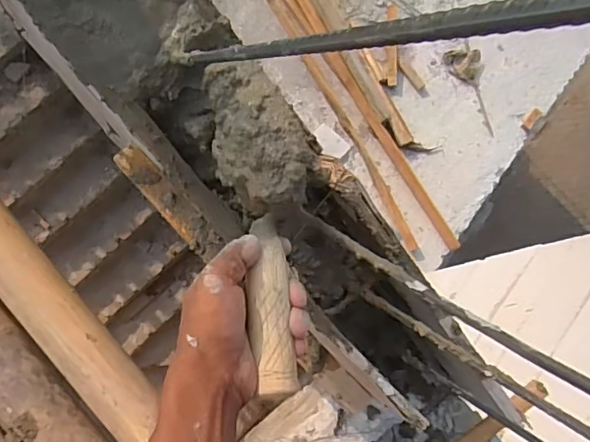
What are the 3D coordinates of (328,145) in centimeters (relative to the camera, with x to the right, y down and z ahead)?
(15.9, -36.7, 246.9)

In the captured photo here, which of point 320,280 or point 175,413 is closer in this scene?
point 175,413

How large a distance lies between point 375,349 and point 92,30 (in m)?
0.521

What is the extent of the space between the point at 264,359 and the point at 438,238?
104.01 inches

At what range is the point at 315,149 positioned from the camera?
533mm

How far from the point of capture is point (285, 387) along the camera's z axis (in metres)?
0.355

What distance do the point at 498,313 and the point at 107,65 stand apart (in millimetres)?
1353

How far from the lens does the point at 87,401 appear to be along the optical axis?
2.034 feet

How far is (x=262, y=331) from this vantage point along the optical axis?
0.365m

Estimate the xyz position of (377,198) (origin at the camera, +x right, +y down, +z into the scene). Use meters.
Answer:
(0.462, -0.126, 2.885)

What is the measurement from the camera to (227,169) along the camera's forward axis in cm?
41.2

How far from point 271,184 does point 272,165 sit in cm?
1.4

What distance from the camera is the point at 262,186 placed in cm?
38.8

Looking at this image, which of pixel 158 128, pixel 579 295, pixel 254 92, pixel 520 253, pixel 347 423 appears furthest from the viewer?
pixel 520 253

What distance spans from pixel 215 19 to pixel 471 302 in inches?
59.73

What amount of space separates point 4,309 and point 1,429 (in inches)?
5.71

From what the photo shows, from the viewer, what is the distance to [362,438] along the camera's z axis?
0.724 metres

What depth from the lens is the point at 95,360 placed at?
61.6 cm

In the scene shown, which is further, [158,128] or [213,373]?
[158,128]

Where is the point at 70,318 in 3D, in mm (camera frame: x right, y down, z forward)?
(-284, 123, 625)

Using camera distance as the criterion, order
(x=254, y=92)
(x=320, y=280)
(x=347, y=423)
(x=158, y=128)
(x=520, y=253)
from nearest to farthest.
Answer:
(x=254, y=92) < (x=158, y=128) < (x=320, y=280) < (x=347, y=423) < (x=520, y=253)

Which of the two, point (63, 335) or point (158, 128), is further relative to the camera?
point (63, 335)

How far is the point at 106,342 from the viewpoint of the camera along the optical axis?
63.1 cm
